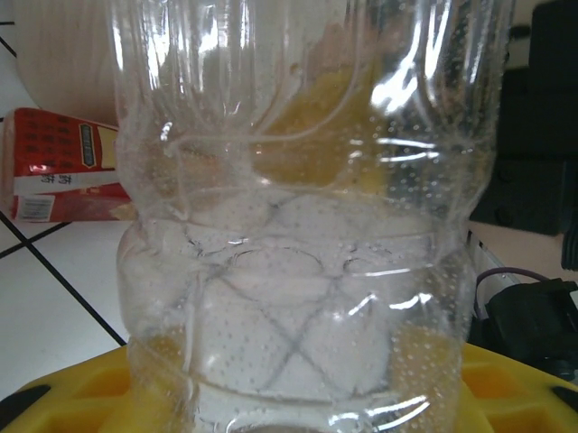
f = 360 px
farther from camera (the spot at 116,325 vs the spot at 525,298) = The spot at 525,298
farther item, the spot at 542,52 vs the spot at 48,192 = The spot at 48,192
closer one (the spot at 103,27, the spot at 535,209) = The spot at 535,209
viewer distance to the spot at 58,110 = 0.290 m
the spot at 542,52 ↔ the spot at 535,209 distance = 0.051 m
